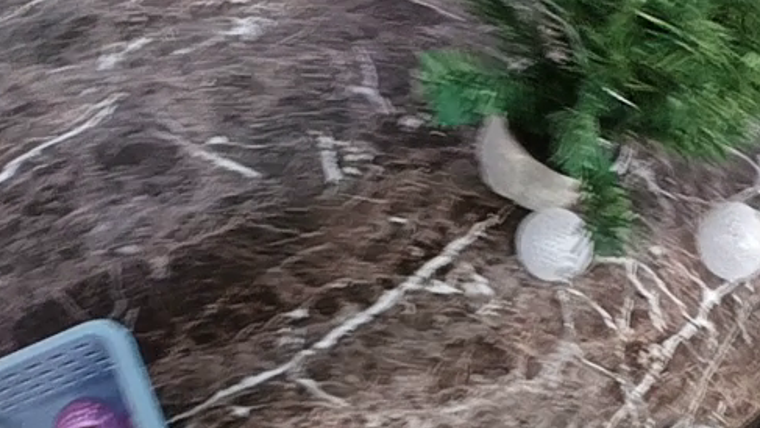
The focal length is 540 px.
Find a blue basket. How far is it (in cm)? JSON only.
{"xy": [24, 388], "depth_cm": 24.2}
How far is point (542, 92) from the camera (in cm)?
29.3
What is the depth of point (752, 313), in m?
0.41
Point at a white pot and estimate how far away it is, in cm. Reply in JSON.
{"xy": [512, 175], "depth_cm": 35.1}
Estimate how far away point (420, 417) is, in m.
0.33
